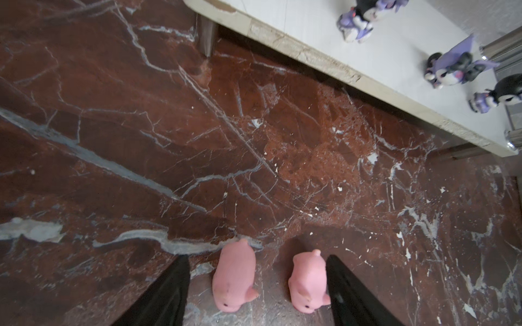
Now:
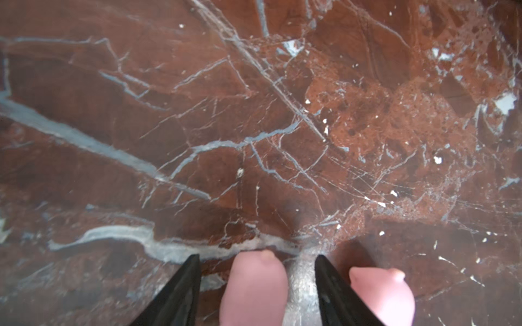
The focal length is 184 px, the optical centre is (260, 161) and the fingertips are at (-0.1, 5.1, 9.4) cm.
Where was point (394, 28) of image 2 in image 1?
[311, 115]
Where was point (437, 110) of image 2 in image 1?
[337, 160]
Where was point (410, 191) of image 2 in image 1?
[326, 207]
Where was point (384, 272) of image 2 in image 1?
[310, 252]
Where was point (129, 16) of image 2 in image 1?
[161, 100]
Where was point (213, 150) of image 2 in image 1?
[209, 180]
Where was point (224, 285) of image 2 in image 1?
[214, 270]
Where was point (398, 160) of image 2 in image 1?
[318, 188]
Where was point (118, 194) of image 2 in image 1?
[145, 208]
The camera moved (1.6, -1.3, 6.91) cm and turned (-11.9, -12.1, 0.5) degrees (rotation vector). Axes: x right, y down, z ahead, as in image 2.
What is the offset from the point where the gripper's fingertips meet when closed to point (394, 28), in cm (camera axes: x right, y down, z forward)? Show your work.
In image 1: (311, 115)
Lens distortion: small
With the camera's turn undone = (311, 115) rotated by (11.9, 12.1, -0.5) degrees = (362, 64)
Shift in y = 64 - 28 = 36 px
Pixels from centre = 64 - 161 = -97 px
Depth = (focal length * move down - pixels from centre * move ahead) / shift = (184 * (-1.3) - (-97) * 6.91) / 36 = (-239.2 - (-670.27)) / 36 = 431.07 / 36 = 12.0 cm
Right of the camera ≈ 8.8 cm
Down from the camera ≈ -8.2 cm
From the fingertips = (right, down, depth) - fingertips = (8.8, -8.2, 12.0) - (-0.1, 5.1, 9.4) = (8.9, -13.3, 2.6) cm
If I closed now, would that point be between the fingertips? no
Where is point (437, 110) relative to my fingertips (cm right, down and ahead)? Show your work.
In image 1: (337, 160)
Lens distortion: small
With the camera's turn undone = (337, 160) rotated by (11.9, 12.1, -0.5) degrees = (391, 117)
Shift in x = 391 - 437 = -46 px
Pixels from centre = 391 - 260 = 131 px
Depth = (focal length * move right - pixels from centre * move ahead) / shift = (184 * 1.6 - 131 * 6.91) / (-46) = (294.4 - 905.21) / (-46) = -610.81 / (-46) = 13.3 cm
Right of the camera ≈ 12.9 cm
Down from the camera ≈ -3.5 cm
From the fingertips = (right, down, depth) - fingertips = (12.9, -3.5, 13.3) - (-0.1, 5.1, 9.4) = (13.0, -8.6, 3.9) cm
If I closed now, would that point be between the fingertips? no
